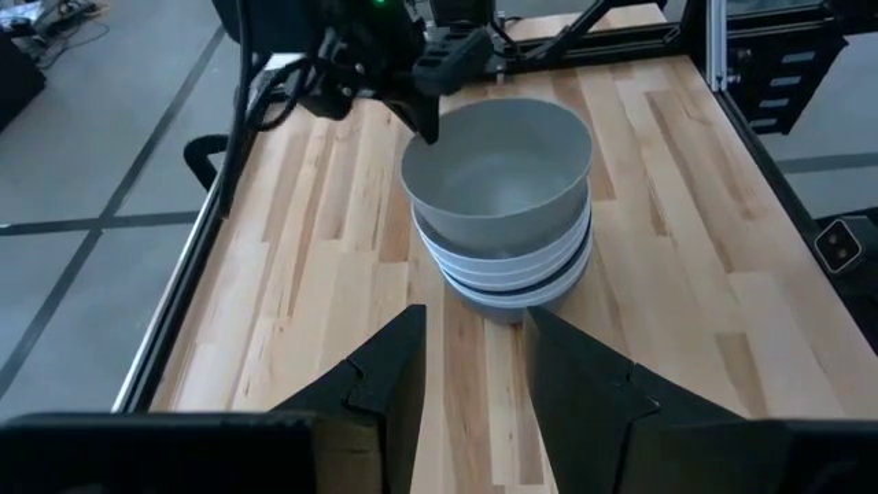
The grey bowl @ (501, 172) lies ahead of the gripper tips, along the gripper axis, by 33.5 cm.
